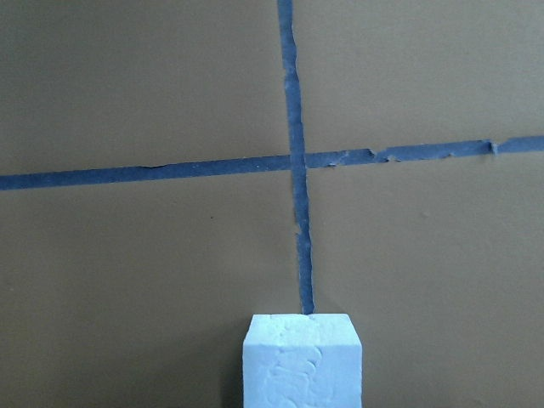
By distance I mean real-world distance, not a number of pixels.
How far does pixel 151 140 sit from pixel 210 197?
0.054 metres

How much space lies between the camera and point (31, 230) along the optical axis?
0.856ft

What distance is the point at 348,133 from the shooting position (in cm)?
25.8

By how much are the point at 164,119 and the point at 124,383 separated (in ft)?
0.578

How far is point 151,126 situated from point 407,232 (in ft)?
0.597

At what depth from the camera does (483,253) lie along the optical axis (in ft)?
0.834

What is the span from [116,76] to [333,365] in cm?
22.3

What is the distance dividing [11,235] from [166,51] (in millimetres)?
160

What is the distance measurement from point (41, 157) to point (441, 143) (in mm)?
265

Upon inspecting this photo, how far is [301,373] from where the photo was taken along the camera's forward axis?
0.642 feet

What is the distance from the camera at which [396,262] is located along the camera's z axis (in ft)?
0.838

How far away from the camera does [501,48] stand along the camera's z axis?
10.11 inches

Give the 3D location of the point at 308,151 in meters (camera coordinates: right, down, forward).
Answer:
(0.023, -0.034, 0.258)

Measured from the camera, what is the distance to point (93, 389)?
0.258 m

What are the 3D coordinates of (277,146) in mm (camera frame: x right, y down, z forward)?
(3, -37, 259)

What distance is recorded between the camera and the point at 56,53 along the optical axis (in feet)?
0.863

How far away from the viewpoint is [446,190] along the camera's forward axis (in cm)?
25.6

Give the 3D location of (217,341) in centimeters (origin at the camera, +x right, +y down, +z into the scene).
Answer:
(-3.7, 9.1, 25.7)
